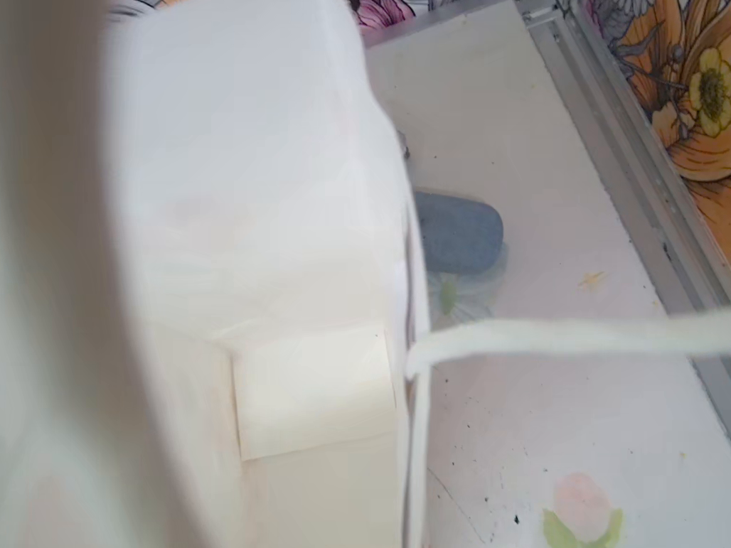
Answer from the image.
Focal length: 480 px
lens-to-point at (x=606, y=101) distance ... 494 millimetres
d(the point at (x=582, y=19), the point at (x=606, y=101)) ... 111 millimetres
depth of the point at (x=195, y=168) ... 125 millimetres
camera depth of the point at (x=316, y=175) ... 123 millimetres
the point at (x=631, y=31) vs the point at (x=730, y=299) depth delta ... 105 millimetres
